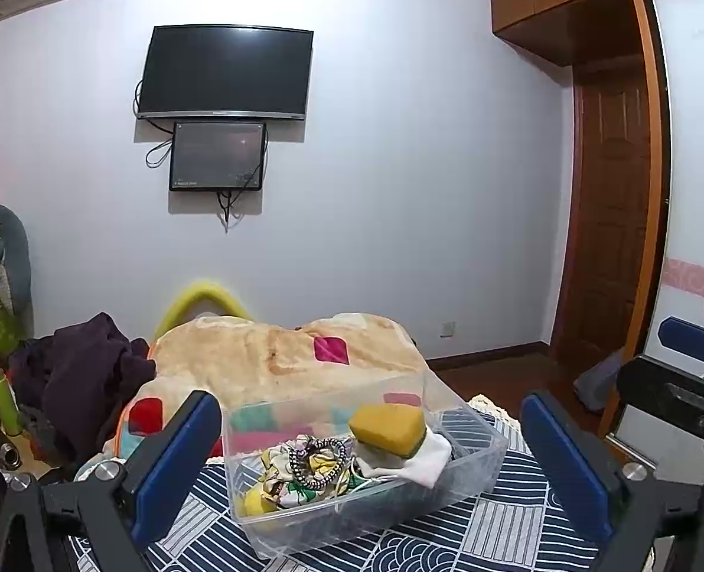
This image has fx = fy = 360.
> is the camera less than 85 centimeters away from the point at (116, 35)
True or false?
False
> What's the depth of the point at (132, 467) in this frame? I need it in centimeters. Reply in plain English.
The point at (132, 467) is at a depth of 7.1 centimeters.
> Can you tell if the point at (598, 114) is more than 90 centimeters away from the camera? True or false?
True
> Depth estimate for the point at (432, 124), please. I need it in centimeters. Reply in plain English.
From where the picture was taken, the point at (432, 124) is about 170.5 centimeters away.
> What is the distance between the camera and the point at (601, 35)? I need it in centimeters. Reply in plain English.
In this image, the depth of the point at (601, 35) is roughly 130.2 centimeters.
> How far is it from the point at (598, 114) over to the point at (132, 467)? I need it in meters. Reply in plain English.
The straight-line distance between the point at (598, 114) and the point at (132, 467) is 2.574 meters.
